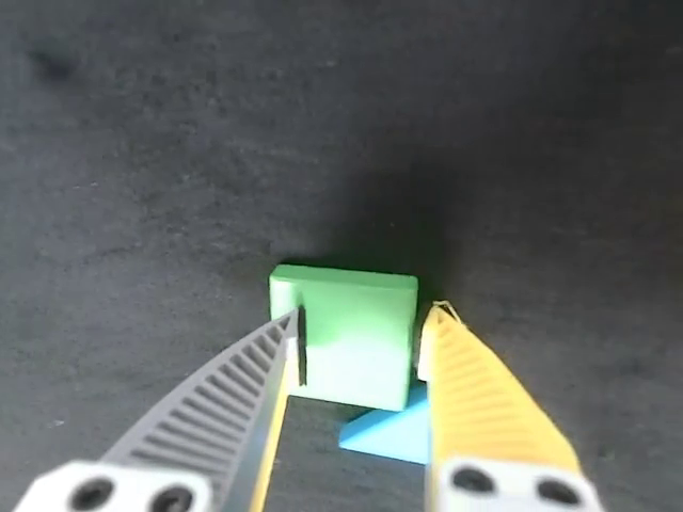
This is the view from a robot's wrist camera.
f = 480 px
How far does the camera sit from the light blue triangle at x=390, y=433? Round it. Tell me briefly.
Close to 6 inches.
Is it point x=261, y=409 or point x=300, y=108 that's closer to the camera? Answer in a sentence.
Point x=261, y=409 is in front.
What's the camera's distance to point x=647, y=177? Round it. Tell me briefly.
4 inches from the camera.
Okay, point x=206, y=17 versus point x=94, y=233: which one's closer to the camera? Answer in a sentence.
Point x=206, y=17 sits closer.
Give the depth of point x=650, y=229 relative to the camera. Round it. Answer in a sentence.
Point x=650, y=229 sits about 5 inches away.
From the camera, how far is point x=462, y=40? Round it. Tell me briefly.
4 inches or so.
